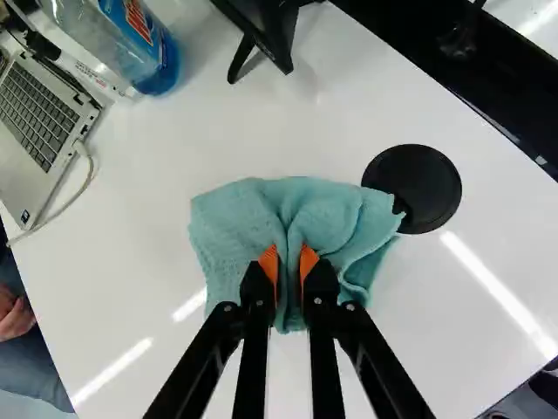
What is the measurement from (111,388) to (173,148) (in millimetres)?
306

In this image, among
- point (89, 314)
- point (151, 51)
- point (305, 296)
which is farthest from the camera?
point (89, 314)

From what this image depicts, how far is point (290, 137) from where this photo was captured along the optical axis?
23.5 centimetres

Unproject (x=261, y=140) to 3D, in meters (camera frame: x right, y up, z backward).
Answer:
(-0.030, 0.089, -0.242)

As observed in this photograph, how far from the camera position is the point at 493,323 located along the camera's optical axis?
17.2 cm

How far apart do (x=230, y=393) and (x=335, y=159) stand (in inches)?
10.53

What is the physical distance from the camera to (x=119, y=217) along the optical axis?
0.273 metres

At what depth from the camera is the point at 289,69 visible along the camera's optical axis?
0.193 meters

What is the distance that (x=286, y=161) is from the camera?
0.232 metres

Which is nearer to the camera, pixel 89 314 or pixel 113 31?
pixel 113 31

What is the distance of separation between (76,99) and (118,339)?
352mm

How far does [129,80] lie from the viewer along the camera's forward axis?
0.252m

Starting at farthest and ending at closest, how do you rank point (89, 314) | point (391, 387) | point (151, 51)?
point (89, 314) > point (151, 51) > point (391, 387)

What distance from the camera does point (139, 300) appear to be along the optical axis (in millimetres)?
250

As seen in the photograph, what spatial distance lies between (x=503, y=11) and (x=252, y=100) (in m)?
0.275

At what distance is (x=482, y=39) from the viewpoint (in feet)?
0.670

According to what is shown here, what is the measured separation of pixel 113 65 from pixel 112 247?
0.218 metres

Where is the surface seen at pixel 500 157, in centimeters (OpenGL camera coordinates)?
(19.6, 5.5, -18.6)

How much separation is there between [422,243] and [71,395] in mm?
466

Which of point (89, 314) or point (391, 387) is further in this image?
point (89, 314)

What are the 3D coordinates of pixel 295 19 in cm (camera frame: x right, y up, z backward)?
(0.7, 17.9, -18.5)

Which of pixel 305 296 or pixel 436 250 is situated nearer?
pixel 305 296

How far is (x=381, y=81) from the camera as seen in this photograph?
21.9 cm
